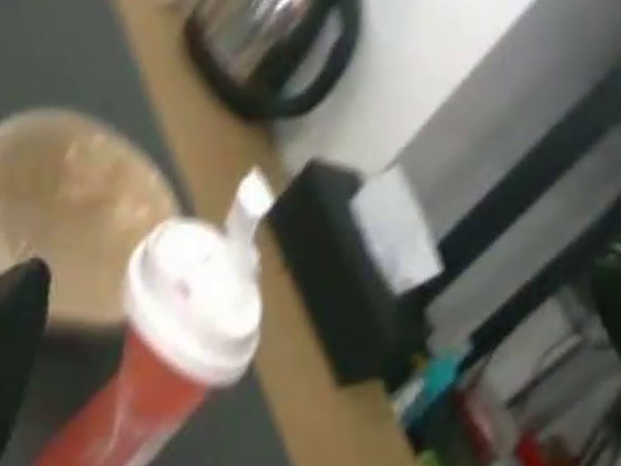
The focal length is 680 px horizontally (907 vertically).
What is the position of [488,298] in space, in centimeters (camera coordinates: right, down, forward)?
(35.4, 9.7, 138.0)

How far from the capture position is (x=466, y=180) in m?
1.07

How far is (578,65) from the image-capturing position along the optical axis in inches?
38.94

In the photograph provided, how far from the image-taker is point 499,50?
0.88m

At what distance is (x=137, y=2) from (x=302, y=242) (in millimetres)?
345

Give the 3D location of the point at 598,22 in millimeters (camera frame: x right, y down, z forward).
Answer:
(389, -215, 933)

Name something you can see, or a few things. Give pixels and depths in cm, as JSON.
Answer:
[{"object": "cup", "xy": [151, 384], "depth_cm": 36.7}]

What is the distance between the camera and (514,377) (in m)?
2.00

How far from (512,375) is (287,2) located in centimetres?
135.8

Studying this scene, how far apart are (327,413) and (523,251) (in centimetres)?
63.3

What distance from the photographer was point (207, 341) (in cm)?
36.5

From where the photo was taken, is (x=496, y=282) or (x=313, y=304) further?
(x=496, y=282)

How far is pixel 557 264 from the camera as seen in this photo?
1.44 metres

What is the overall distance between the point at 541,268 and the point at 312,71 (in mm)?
678

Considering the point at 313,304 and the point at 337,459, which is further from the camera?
the point at 313,304

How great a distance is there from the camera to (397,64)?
0.95 m

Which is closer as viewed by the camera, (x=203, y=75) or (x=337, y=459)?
(x=337, y=459)

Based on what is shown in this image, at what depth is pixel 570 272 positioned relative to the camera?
56.56 inches
